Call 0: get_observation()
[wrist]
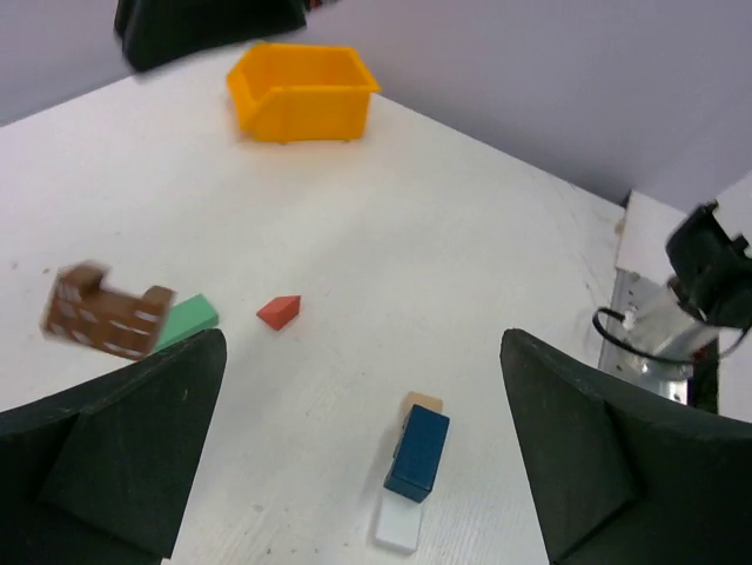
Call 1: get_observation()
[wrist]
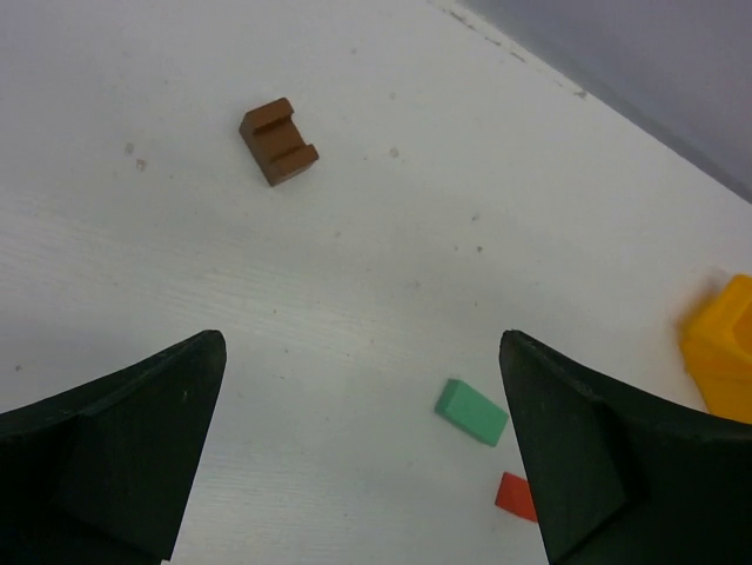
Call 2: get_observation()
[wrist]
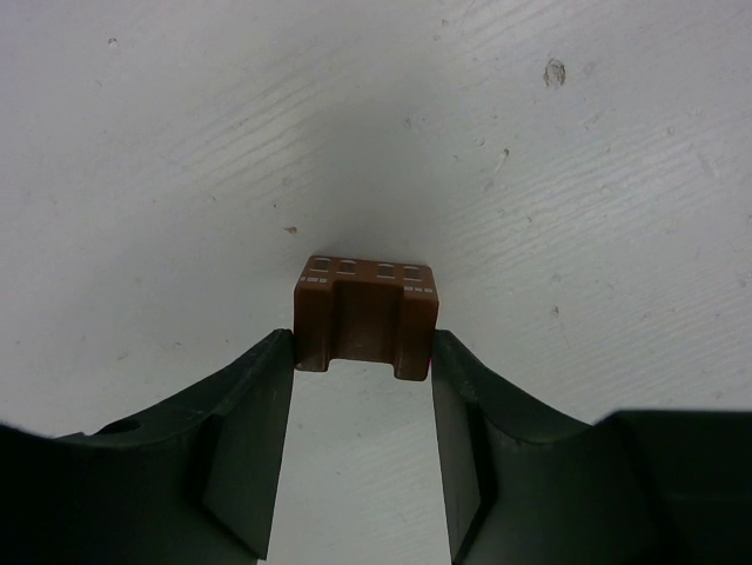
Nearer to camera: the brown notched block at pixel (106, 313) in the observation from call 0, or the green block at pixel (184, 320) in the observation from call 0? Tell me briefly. The closer one is the brown notched block.
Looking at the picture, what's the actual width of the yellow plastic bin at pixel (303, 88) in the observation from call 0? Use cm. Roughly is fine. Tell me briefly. Around 19 centimetres across.
